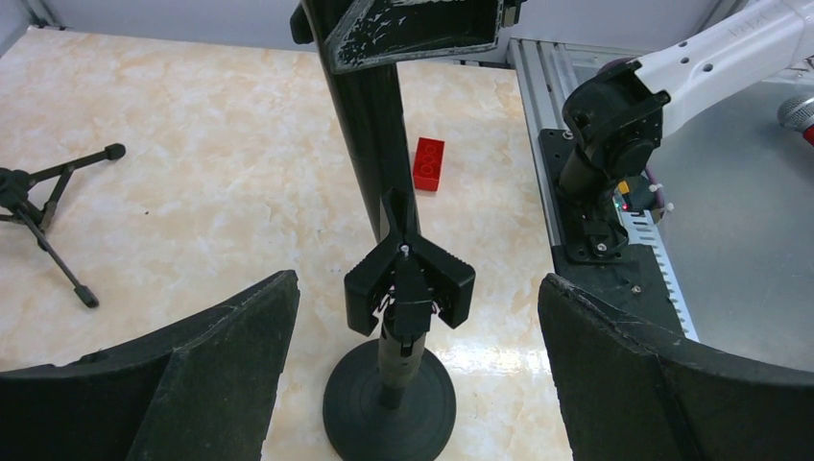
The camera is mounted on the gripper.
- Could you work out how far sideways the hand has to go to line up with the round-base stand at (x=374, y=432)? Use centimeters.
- left: 3.1cm
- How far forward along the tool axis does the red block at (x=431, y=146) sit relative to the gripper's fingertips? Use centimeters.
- 31.2cm
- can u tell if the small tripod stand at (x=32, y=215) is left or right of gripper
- left
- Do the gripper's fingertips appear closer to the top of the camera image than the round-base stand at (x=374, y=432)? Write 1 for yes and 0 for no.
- 1
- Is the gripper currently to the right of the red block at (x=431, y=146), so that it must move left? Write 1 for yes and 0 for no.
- 0
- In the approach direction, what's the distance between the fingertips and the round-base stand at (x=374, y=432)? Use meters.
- 0.007m
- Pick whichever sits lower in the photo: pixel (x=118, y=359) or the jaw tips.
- pixel (x=118, y=359)
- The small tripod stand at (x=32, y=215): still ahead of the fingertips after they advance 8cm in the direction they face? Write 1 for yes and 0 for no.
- 1
